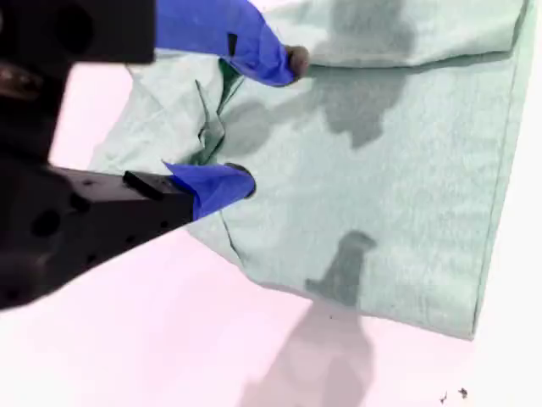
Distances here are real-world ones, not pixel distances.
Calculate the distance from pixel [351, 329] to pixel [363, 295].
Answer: about 1.6 cm
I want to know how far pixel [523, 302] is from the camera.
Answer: about 10.7 cm
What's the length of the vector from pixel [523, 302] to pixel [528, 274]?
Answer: about 0.9 cm
